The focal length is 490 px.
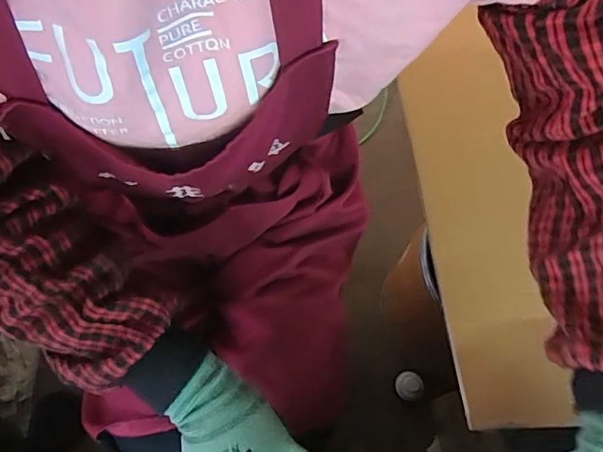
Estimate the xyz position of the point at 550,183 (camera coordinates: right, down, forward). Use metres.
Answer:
(0.185, -0.032, 0.380)

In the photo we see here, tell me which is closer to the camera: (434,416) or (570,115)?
(570,115)

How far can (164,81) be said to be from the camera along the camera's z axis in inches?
10.00

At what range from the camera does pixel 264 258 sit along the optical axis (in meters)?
0.549

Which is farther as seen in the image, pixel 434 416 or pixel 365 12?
pixel 434 416

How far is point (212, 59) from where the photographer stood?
0.828 feet

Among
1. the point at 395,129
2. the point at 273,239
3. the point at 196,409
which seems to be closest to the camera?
the point at 196,409

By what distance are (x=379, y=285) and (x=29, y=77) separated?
1214mm

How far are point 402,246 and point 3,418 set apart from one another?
3.602ft

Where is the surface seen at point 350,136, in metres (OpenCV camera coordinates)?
(0.055, -0.102, 0.570)

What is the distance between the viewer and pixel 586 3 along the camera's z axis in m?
0.272

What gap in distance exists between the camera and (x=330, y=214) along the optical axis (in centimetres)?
55.4

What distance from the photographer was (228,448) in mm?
342

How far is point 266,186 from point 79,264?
0.740ft

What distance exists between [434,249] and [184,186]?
334 millimetres

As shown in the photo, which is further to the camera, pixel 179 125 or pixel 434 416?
pixel 434 416

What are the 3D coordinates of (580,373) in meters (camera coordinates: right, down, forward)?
(0.180, 0.095, 0.331)

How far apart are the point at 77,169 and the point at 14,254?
8.7 cm

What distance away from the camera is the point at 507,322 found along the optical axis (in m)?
0.546

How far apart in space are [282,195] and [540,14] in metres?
0.297

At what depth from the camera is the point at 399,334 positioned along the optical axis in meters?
1.349

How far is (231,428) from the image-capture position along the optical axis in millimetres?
348

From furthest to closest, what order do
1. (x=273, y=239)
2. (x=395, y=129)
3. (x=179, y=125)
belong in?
(x=395, y=129) > (x=273, y=239) > (x=179, y=125)
